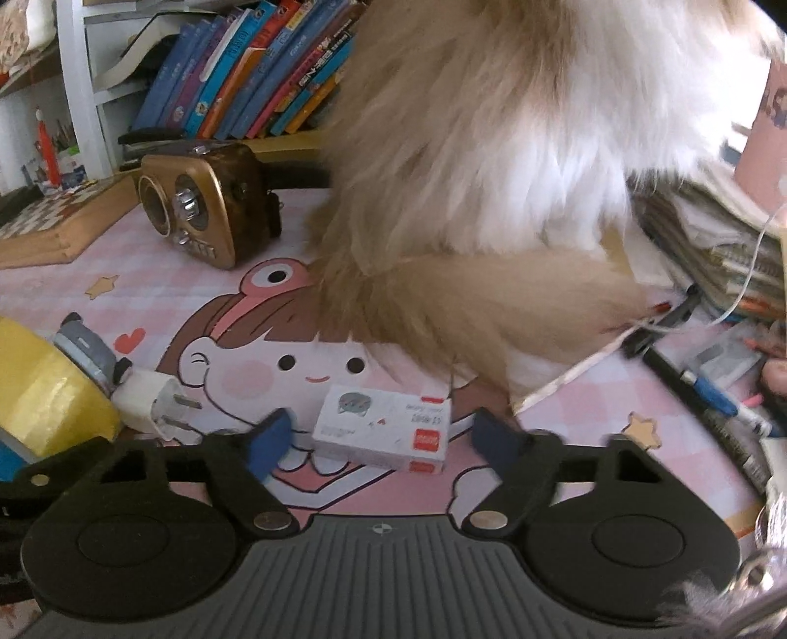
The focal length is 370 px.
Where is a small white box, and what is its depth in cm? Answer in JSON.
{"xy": [386, 429], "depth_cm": 14.7}
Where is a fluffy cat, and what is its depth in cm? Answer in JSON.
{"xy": [490, 131], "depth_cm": 15.8}
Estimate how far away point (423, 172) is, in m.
0.18
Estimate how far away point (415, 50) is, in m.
0.16
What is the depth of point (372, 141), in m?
0.18
